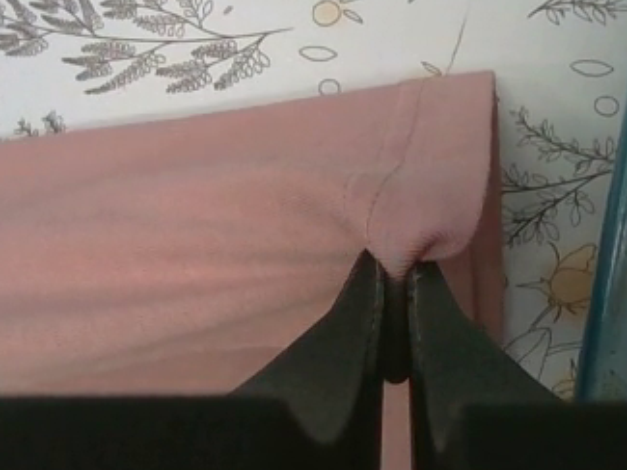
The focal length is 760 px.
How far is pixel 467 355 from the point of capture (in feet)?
0.302

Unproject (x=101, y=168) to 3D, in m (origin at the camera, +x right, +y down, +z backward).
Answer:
(-0.064, -0.021, -0.240)

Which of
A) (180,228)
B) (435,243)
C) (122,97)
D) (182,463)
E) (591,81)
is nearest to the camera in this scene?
(182,463)

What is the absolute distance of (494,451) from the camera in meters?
0.033

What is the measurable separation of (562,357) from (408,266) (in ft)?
0.298

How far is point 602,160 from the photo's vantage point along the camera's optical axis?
0.198 metres

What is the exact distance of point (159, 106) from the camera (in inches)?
9.42

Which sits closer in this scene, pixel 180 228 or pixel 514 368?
pixel 514 368

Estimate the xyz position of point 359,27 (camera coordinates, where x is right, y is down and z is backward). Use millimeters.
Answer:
(14, -61, -219)

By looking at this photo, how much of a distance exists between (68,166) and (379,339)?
17.2 cm

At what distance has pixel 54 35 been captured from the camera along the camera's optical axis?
0.251 metres

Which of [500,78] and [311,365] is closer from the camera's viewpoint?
[311,365]

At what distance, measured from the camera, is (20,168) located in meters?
0.251

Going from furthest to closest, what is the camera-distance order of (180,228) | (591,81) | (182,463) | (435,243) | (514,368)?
(180,228) → (591,81) → (435,243) → (514,368) → (182,463)

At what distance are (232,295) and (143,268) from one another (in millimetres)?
29

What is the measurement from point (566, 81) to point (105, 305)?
0.483ft

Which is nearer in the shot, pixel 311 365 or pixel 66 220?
pixel 311 365

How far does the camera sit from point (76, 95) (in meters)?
0.248

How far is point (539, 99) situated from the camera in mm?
203

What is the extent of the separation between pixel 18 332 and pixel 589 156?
6.98 inches

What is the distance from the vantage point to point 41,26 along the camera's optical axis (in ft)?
0.828

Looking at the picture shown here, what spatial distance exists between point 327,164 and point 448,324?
11.0 centimetres

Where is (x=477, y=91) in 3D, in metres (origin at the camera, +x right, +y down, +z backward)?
(0.045, -0.040, -0.205)
